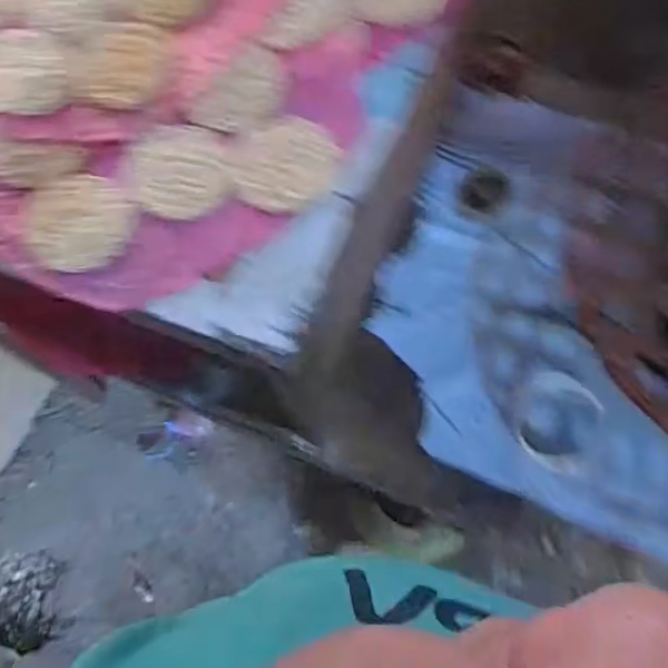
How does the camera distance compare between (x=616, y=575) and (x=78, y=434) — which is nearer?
(x=616, y=575)

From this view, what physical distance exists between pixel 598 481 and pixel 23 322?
1154mm

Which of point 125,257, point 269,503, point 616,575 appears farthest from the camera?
point 269,503

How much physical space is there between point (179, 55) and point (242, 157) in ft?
0.35

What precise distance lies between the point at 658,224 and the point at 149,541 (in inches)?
47.47

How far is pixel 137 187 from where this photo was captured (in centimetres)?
52.3

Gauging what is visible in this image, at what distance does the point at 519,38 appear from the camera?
0.81 meters

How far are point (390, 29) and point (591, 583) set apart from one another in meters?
0.54

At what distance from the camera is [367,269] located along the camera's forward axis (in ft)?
2.31

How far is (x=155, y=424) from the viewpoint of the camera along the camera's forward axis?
143.8cm

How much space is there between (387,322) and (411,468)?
0.499ft

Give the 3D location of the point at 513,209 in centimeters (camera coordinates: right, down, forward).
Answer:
(19.7, -13.6, 75.0)

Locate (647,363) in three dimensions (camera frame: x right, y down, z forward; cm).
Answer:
(23.4, 2.2, 51.1)

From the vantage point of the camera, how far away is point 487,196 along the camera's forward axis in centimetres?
75.2

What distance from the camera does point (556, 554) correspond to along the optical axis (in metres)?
0.66

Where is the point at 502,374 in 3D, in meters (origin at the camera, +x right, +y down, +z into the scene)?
(0.177, 0.043, 0.717)

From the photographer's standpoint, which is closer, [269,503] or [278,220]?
[278,220]

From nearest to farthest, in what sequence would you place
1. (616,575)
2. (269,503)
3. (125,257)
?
(125,257), (616,575), (269,503)

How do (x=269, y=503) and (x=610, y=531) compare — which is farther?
(x=269, y=503)

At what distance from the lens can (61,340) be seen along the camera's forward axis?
1434 millimetres

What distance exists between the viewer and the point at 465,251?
2.455 feet

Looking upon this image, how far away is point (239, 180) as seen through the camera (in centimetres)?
52.5

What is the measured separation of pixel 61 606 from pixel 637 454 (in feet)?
4.00
